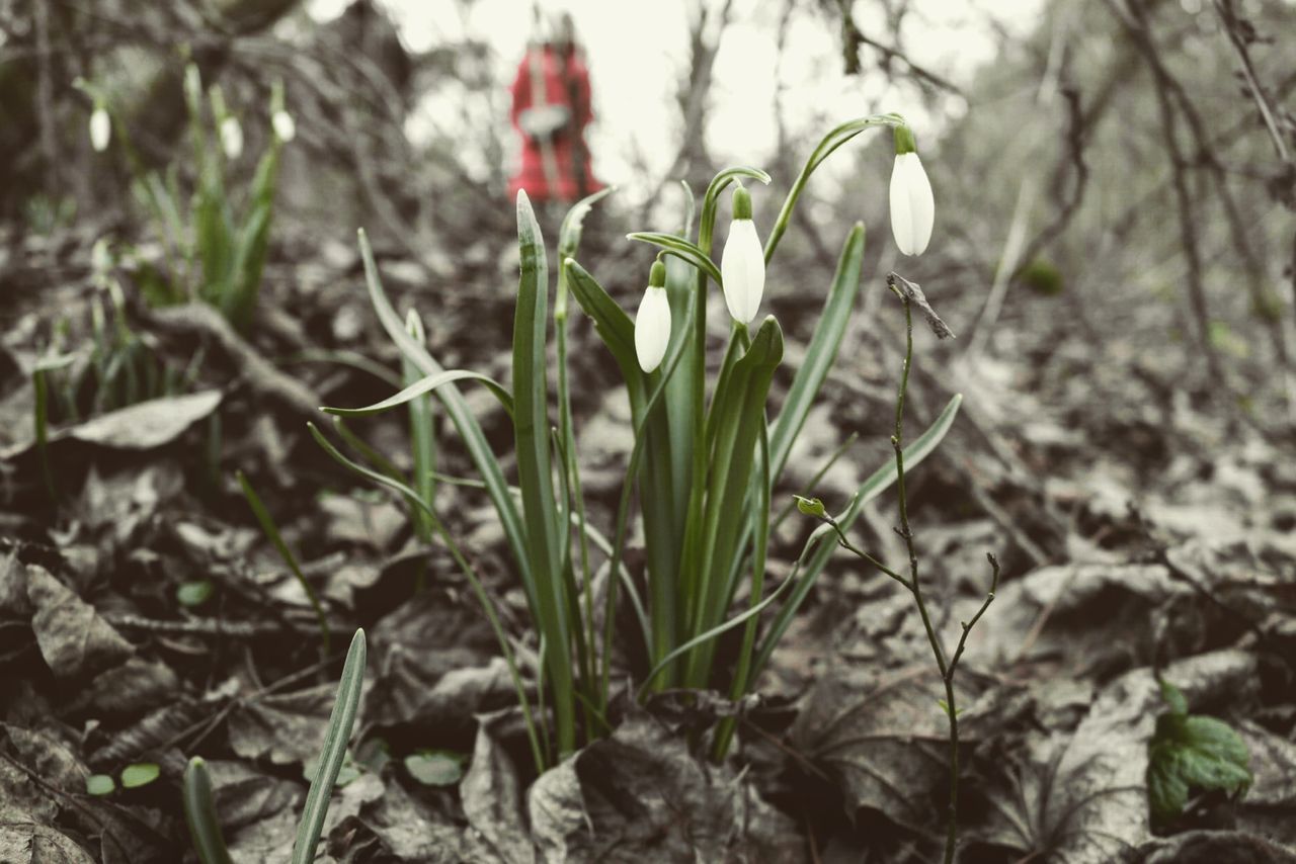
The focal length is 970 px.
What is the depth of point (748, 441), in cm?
20.5
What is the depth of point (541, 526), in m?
0.207
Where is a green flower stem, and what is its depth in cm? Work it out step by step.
Location: (577, 494)
Endpoints: (561, 253), (588, 739)
Span in pixels = √((588 - 561)² + (739 - 253)²) = 487 px
Real span ≈ 11.0 cm
Distance = focal length · real span / span in pixels = 970 · 11.0 / 487 = 21.9 cm
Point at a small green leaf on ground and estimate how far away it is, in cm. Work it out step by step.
Location: (1193, 758)
Endpoints: (1176, 817), (1200, 716)
Span in pixels = √((1200 - 1176)² + (817 - 716)²) = 104 px
Real span ≈ 2.4 cm
Distance = focal length · real span / span in pixels = 970 · 2.4 / 104 = 22.4 cm
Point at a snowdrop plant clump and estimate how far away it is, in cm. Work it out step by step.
Location: (669, 456)
Endpoints: (535, 757), (845, 124)
Span in pixels = √((845 - 535)² + (757 - 124)²) = 705 px
Real span ≈ 16.0 cm
Distance = focal length · real span / span in pixels = 970 · 16.0 / 705 = 22.0 cm
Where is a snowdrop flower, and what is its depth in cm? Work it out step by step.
Location: (743, 262)
Endpoints: (741, 187), (743, 323)
Span in pixels = √((743 - 741)² + (323 - 187)²) = 136 px
Real span ≈ 2.4 cm
Distance = focal length · real span / span in pixels = 970 · 2.4 / 136 = 17.1 cm
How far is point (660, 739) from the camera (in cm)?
22.0
